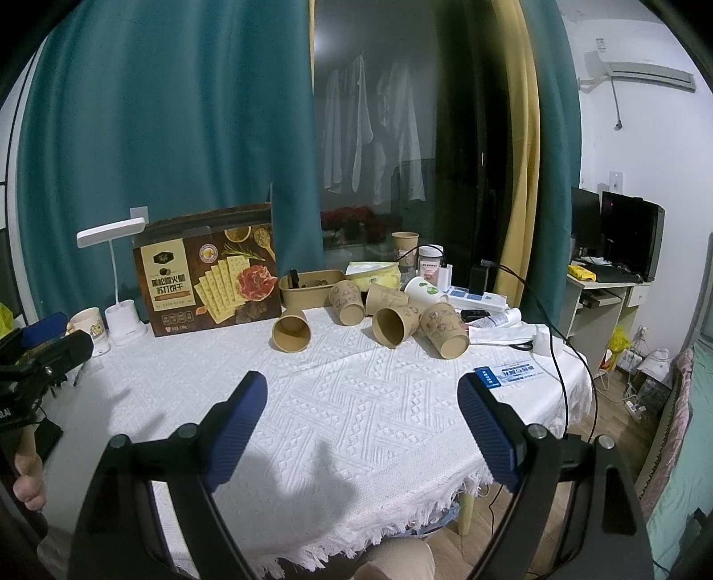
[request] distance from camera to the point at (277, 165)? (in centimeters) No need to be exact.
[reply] Around 58 cm.
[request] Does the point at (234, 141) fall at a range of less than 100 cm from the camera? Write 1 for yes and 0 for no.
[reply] 1
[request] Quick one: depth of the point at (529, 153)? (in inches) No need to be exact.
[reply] 30 in, roughly.
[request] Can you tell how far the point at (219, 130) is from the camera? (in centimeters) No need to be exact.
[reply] Depth: 51 cm.
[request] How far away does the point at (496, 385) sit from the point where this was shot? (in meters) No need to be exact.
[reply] About 0.37 m.
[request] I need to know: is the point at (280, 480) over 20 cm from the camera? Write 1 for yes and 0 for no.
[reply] 1
